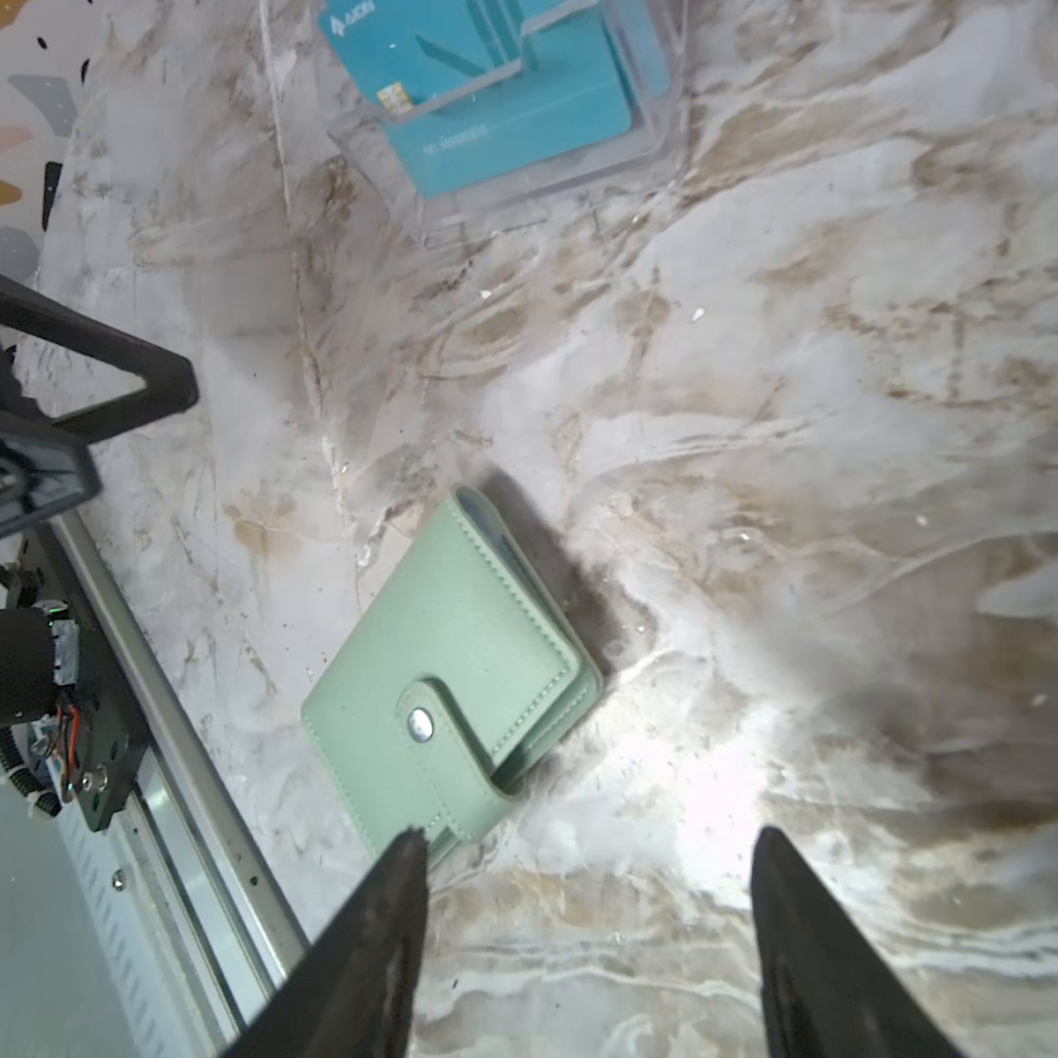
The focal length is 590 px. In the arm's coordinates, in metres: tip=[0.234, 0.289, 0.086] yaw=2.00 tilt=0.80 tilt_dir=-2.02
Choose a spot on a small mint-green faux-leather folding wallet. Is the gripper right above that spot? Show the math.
Small mint-green faux-leather folding wallet: pixel (457, 685)
Going straight down, the gripper lands at: (729, 761)
Offset right in the image ≈ -0.077 m
Offset up in the image ≈ 0.015 m
Image right, in the arm's axes = (cos(yaw), sin(yaw)) = (cos(2.00), sin(2.00)) = (-0.416, 0.909)
Image up, in the arm's axes = (-sin(yaw), cos(yaw)) = (-0.909, -0.416)
Move = offset right × image right + offset up × image up = -0.077 × (-0.416, 0.909) + 0.015 × (-0.909, -0.416) = (0.018, -0.076) m
New position = tip + move = (0.234, 0.289) + (0.018, -0.076) = (0.252, 0.213) m
Distance to move = √(0.018² + (-0.076)²) = 0.078 m
Lined up (within 0.02 m)? 0.078 ≥ 0.02, so no
